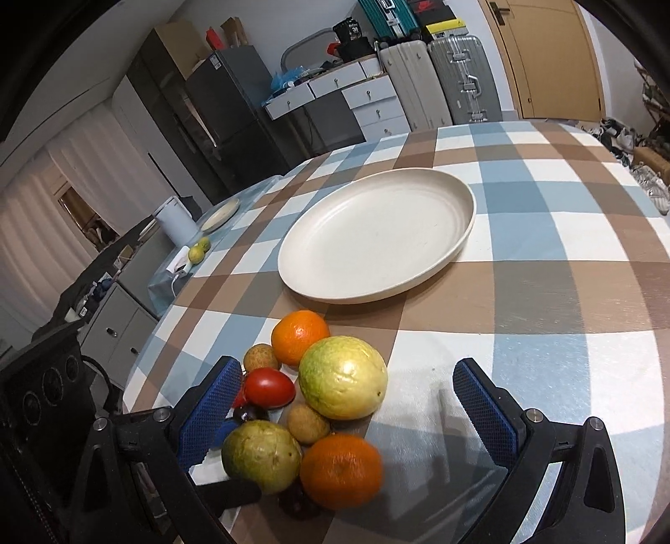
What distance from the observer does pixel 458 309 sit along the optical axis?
181mm

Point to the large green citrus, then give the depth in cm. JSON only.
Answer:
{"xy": [342, 376], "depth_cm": 13.7}

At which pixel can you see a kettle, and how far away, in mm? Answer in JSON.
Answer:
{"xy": [174, 224], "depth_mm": 1082}

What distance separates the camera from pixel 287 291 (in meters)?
0.282

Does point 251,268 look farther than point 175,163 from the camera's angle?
No

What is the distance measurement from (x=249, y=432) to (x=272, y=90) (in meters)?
3.029

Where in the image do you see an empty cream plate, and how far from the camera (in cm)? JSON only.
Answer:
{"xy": [377, 234], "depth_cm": 27.8}

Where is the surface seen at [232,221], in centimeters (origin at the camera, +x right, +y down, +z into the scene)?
(-44.9, -26.8, 91.8)

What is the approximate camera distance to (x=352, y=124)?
2.449 m

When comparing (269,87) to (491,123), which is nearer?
(491,123)

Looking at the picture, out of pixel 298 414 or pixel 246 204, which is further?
pixel 246 204

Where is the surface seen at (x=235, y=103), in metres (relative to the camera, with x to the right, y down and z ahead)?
(-1.125, -1.896, 1.918)

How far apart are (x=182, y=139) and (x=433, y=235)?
12.203ft

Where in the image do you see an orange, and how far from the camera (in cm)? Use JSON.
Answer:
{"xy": [341, 470], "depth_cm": 10.5}

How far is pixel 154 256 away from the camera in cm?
117.6

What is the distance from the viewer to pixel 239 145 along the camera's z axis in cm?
235.8

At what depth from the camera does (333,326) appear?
0.222 metres

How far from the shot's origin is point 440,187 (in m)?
0.271

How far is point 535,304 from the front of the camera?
15.3 cm

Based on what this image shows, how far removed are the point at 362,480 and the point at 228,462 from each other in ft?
0.251

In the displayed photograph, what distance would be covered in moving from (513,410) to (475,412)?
22 millimetres

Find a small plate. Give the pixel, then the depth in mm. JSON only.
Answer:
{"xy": [220, 215], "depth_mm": 1029}
